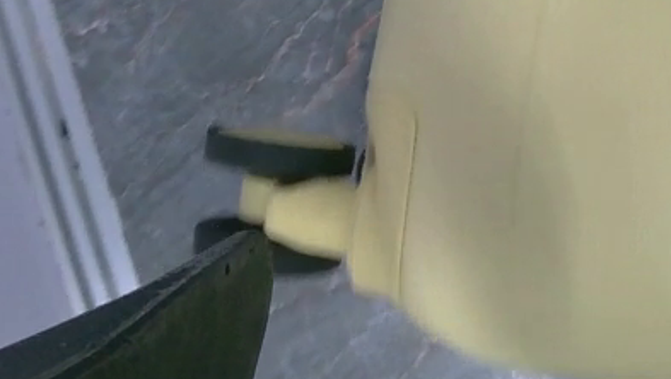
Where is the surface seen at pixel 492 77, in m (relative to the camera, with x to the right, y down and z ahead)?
(0.046, -0.033, 0.213)

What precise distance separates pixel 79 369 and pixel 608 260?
16.1 centimetres

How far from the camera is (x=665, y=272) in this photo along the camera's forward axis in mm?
204

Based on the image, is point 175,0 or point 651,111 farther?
point 175,0

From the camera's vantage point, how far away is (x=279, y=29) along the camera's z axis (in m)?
0.462

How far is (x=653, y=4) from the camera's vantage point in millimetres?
196

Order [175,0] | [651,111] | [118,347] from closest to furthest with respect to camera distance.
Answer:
[118,347]
[651,111]
[175,0]

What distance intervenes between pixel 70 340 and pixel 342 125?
0.363m

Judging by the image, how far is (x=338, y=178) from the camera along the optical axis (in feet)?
0.841

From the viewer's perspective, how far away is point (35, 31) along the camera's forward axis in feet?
1.687

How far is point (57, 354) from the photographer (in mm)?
95

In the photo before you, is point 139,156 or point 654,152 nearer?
point 654,152

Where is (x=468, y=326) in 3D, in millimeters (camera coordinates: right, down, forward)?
(42, 43, 231)

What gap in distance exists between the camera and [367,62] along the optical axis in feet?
1.469

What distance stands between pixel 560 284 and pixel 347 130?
0.838 feet

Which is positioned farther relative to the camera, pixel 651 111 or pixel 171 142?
pixel 171 142

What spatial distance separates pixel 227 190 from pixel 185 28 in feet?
0.340

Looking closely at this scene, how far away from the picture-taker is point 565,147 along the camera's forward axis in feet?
0.684

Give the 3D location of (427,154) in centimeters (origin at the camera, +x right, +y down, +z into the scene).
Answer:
(2.9, -1.1, 22.6)

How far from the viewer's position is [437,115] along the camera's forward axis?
222mm

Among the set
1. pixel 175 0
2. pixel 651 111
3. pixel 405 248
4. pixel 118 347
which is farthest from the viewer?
pixel 175 0

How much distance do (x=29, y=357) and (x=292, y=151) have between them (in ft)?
0.554

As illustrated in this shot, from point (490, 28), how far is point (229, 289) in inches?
4.71
